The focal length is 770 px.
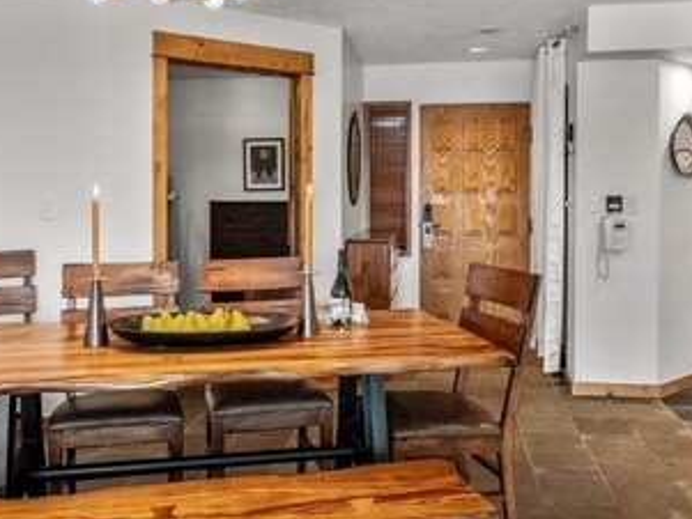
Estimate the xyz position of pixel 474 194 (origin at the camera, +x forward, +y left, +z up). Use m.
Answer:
(6.39, -1.06, 0.55)

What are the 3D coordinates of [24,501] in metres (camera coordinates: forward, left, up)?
(1.80, 0.74, -0.55)

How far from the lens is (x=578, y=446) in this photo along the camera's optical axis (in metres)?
3.80

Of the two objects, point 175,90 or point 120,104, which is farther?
point 175,90

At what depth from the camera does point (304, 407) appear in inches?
110

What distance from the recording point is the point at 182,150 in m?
6.64

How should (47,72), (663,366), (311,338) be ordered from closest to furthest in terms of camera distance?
(311,338), (47,72), (663,366)

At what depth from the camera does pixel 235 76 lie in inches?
256

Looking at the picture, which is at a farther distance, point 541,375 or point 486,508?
point 541,375

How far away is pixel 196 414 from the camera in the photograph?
14.1 feet

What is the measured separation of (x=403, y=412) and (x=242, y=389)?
64cm

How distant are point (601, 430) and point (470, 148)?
290cm

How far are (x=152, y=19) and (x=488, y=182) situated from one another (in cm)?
322

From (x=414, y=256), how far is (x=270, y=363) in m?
4.47

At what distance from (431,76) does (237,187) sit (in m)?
1.89

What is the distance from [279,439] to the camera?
3781 millimetres

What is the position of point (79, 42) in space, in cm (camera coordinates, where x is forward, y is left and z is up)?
(402, 143, 116)

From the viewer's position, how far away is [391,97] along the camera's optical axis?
636 cm

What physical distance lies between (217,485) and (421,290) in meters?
4.73

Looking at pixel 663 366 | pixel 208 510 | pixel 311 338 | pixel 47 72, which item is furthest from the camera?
pixel 663 366

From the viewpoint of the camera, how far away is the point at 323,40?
483cm

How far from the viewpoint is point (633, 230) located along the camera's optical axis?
185 inches

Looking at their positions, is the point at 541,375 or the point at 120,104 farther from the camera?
the point at 541,375
